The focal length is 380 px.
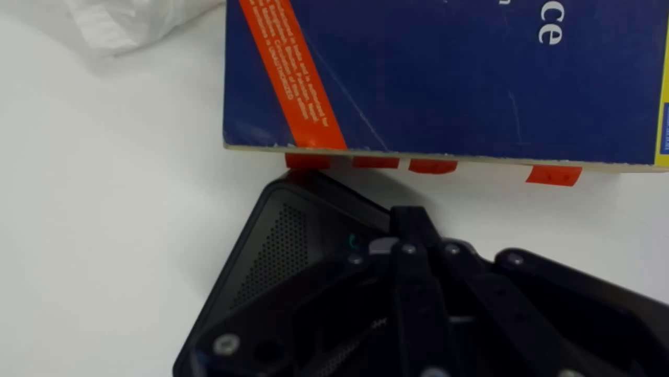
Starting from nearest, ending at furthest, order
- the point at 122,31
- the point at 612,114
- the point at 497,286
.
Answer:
the point at 497,286 → the point at 612,114 → the point at 122,31

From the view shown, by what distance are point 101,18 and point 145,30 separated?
0.084ft

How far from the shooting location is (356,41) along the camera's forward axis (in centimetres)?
19.3

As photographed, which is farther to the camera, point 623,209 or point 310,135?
point 623,209

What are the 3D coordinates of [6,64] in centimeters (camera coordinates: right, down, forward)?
(-21.2, -8.0, 24.6)

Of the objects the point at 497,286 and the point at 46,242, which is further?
the point at 46,242

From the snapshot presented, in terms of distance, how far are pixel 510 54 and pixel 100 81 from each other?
0.243m

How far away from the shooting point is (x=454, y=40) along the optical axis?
7.59 inches

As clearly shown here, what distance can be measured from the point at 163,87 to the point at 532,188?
243mm

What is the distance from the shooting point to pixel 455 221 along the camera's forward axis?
248 mm

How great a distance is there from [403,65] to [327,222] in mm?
88

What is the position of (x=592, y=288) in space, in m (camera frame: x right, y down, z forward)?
(0.069, 0.027, 0.105)

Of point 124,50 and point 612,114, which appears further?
point 124,50

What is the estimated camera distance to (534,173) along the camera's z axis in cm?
21.7

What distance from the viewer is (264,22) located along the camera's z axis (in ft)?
0.632

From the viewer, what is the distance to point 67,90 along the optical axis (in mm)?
246

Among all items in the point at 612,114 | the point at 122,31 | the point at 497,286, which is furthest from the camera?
the point at 122,31

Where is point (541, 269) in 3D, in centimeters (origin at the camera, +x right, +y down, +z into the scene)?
(6.1, 2.4, 11.4)

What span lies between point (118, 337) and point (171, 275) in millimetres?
62

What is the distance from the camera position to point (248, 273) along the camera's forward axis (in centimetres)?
18.9

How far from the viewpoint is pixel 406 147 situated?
0.196 meters

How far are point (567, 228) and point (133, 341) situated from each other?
11.96 inches

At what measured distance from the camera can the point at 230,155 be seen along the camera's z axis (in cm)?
24.8
